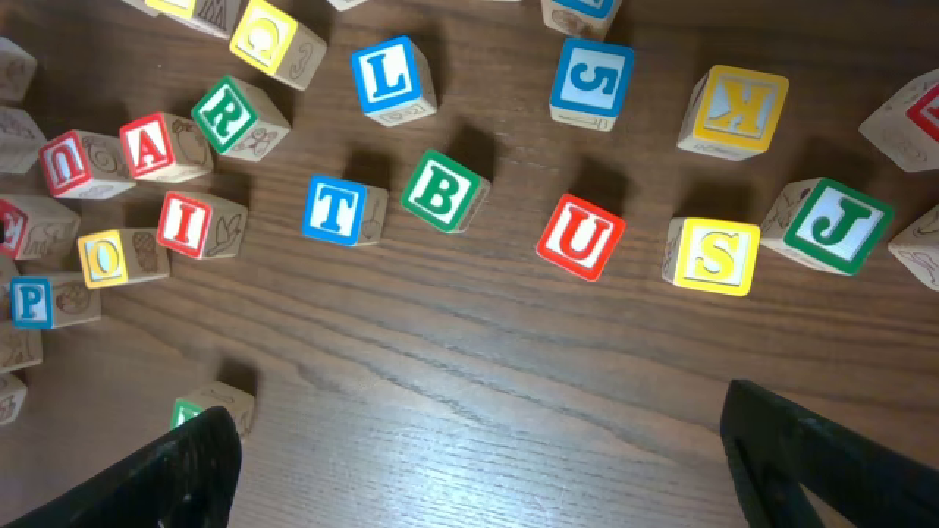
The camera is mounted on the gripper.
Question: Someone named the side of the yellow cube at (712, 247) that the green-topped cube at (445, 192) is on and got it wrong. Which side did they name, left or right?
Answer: right

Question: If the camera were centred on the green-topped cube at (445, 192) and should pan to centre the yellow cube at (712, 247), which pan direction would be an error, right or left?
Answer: left

